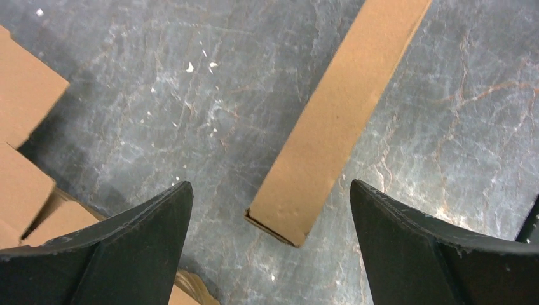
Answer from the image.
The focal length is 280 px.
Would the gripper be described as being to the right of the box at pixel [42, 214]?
yes
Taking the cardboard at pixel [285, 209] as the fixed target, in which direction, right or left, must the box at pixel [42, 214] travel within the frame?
right
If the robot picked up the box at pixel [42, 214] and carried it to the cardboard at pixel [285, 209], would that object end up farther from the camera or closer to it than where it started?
closer
